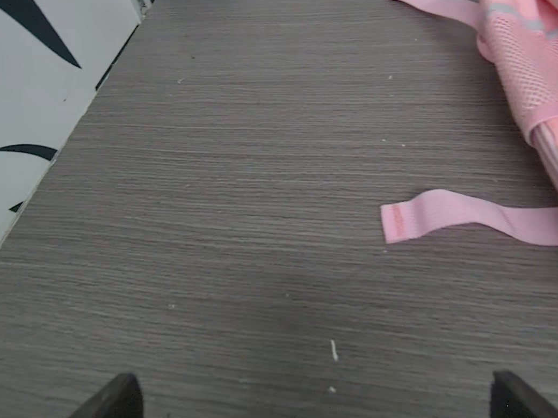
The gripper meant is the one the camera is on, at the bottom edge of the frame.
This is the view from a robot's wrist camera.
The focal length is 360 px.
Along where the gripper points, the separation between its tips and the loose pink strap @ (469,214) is 120 mm.
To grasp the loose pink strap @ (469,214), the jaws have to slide right.
